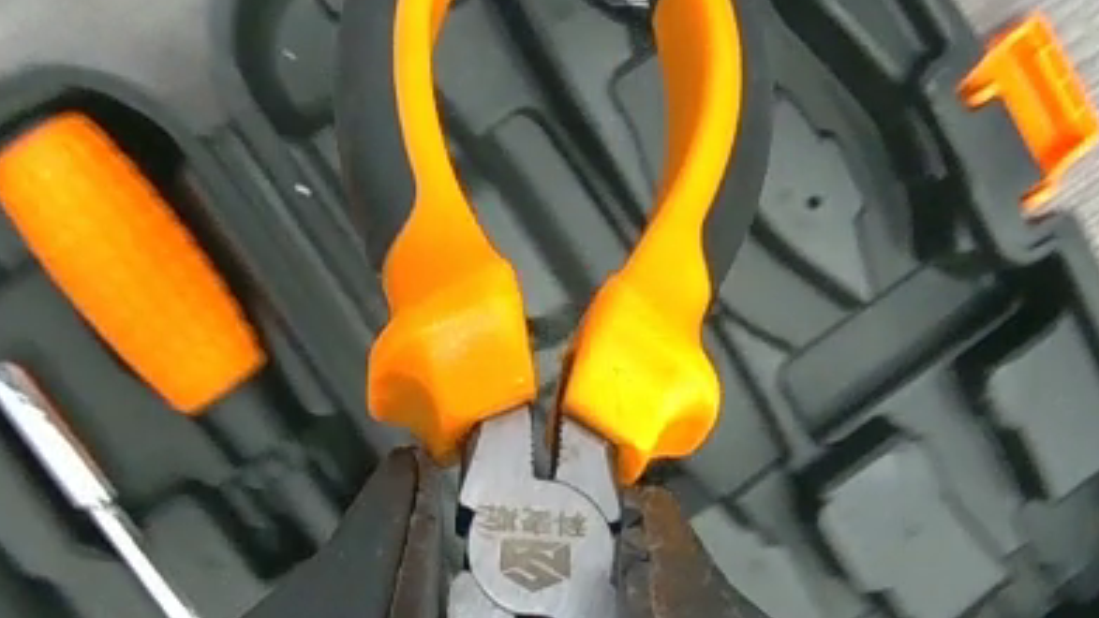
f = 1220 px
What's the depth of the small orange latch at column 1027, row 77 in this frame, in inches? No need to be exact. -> 12 inches
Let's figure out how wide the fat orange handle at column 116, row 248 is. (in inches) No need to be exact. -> 1 inch
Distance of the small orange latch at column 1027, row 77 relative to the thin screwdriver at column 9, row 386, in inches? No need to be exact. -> 10 inches
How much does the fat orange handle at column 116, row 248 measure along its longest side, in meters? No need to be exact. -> 0.06 meters
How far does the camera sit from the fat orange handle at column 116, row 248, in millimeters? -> 239 millimeters
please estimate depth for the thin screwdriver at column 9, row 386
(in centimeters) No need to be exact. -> 25 centimeters
